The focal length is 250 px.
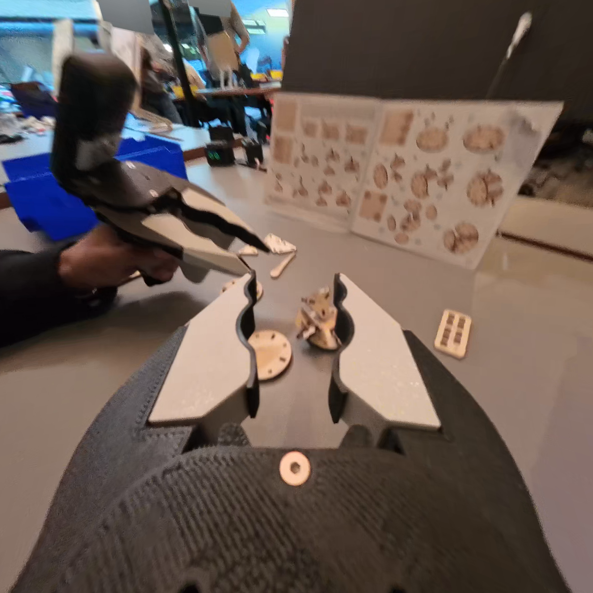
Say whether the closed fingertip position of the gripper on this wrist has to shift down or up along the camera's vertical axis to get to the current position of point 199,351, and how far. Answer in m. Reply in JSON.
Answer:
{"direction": "down", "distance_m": 0.032}

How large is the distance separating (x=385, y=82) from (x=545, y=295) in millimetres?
334

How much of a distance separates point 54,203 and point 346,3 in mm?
542

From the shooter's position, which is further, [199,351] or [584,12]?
[584,12]

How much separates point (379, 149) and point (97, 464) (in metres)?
0.41

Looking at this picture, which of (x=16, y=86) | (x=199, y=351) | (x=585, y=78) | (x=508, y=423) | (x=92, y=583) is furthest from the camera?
(x=16, y=86)

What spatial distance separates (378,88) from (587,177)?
3163 mm

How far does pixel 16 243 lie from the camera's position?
0.45m

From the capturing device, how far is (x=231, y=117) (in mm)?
2911

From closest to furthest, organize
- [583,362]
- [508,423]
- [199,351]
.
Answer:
[199,351]
[508,423]
[583,362]

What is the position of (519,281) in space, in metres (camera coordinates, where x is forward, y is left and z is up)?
(0.292, -0.261, 0.017)

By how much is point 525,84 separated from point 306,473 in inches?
16.00

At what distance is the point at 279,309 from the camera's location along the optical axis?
28.4 cm

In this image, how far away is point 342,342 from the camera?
109 mm

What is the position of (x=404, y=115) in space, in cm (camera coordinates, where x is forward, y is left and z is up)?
(31.5, -13.7, 23.0)

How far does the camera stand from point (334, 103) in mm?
350

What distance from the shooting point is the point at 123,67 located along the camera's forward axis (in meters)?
0.17

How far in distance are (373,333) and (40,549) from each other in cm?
9.1

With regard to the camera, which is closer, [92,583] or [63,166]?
[92,583]

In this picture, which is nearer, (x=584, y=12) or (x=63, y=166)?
(x=63, y=166)

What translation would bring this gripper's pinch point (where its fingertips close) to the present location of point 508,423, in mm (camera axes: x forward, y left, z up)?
(30, -156, -108)

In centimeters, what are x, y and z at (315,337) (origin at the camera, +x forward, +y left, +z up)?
(23.6, -1.8, -3.9)

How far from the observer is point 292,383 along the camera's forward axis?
216mm

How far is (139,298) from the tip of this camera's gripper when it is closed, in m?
0.26

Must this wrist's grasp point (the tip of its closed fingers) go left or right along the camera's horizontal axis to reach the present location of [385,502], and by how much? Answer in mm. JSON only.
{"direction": "right", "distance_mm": 16}

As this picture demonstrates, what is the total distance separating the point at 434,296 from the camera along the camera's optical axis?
0.929ft

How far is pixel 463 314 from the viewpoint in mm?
261
